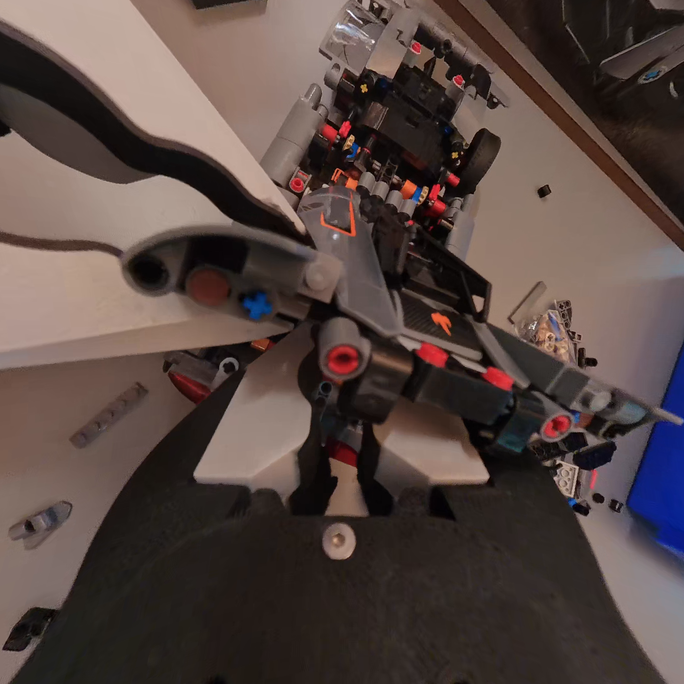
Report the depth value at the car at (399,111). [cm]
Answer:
The depth is 15.7cm.
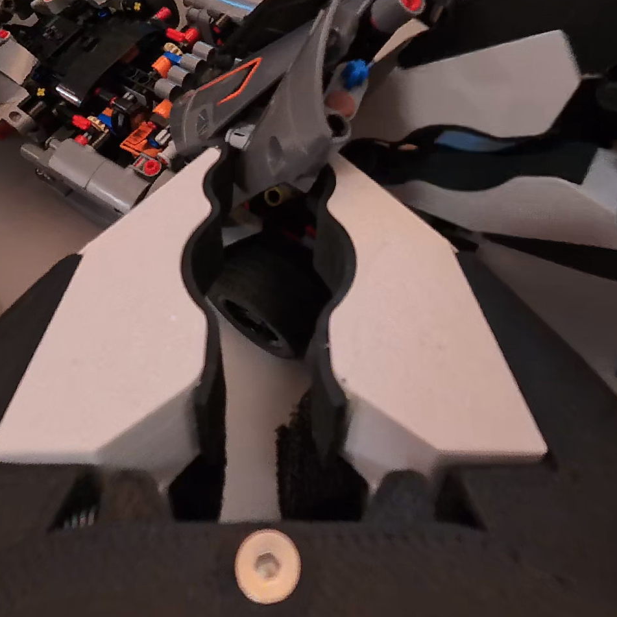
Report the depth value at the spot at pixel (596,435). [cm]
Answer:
The depth is 7.2cm.
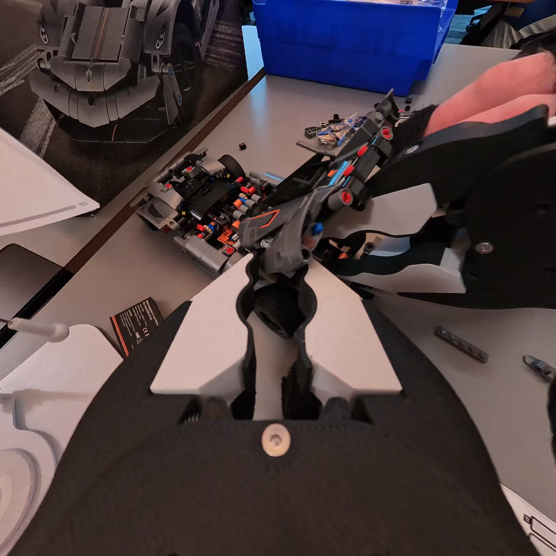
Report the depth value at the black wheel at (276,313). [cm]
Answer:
The depth is 17.9cm.
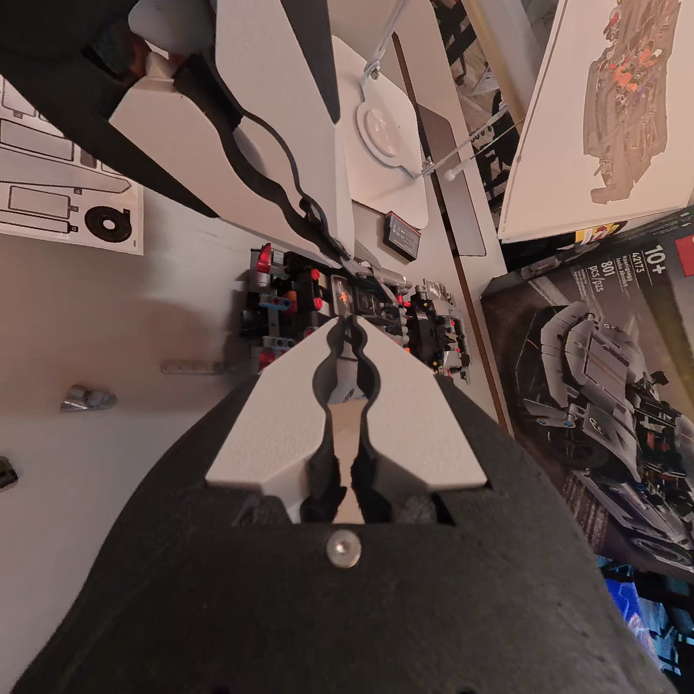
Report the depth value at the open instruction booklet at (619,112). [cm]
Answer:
The depth is 25.0cm.
